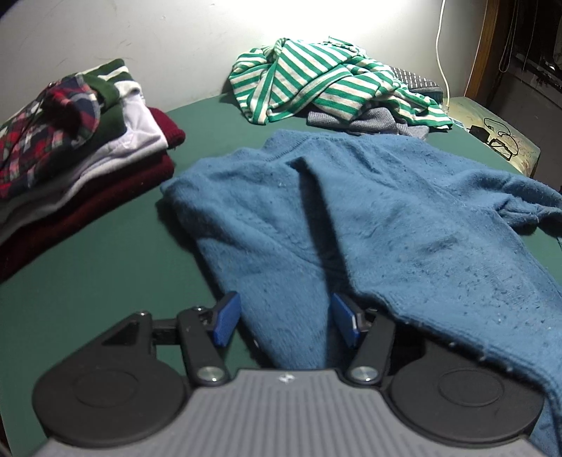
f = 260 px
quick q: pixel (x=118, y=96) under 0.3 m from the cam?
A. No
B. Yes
B
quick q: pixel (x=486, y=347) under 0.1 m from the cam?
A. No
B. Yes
B
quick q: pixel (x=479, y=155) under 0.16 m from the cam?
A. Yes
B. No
B
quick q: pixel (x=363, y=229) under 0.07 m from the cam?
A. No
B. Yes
A
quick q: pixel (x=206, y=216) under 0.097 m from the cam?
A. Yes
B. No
B
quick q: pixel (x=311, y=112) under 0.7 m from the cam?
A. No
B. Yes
B
